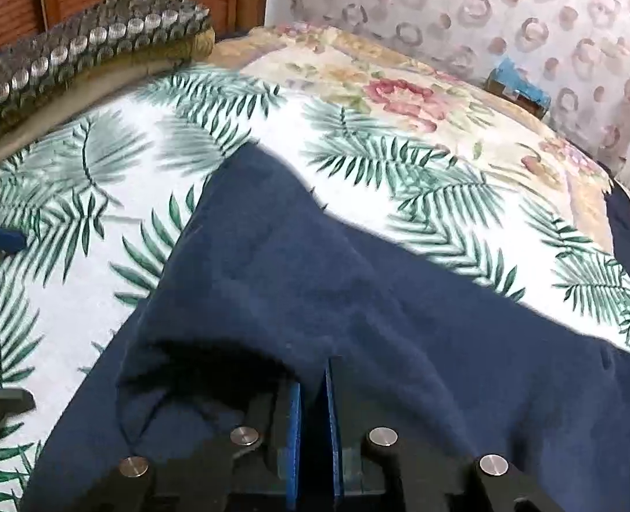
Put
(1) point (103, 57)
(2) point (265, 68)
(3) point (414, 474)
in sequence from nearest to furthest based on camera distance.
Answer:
(3) point (414, 474)
(1) point (103, 57)
(2) point (265, 68)

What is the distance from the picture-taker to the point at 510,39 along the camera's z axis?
1501mm

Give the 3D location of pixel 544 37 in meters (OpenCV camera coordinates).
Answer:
(1.122, -1.105, 1.393)

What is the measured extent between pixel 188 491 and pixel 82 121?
1.150 ft

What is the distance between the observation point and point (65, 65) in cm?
26.4

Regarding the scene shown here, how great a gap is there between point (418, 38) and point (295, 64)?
1095mm

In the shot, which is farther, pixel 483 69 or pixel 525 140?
pixel 483 69

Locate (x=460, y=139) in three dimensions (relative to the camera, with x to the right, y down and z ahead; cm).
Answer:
(40.2, -32.9, 97.9)

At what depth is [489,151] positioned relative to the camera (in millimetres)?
980

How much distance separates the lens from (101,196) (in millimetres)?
229

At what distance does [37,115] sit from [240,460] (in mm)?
366

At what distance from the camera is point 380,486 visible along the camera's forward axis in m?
0.06

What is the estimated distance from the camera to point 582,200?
95.0cm

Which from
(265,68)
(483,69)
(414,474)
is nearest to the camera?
(414,474)

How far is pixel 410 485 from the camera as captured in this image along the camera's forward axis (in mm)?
59

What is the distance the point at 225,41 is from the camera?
1064 millimetres

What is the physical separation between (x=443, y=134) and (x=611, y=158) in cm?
134.8

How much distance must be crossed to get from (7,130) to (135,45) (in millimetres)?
151

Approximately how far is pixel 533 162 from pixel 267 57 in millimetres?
865

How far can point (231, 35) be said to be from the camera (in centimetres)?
114.3

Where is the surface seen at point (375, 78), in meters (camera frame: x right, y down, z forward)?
(0.193, -0.576, 1.127)

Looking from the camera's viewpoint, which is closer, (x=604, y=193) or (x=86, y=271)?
(x=86, y=271)

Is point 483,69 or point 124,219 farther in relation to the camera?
point 483,69
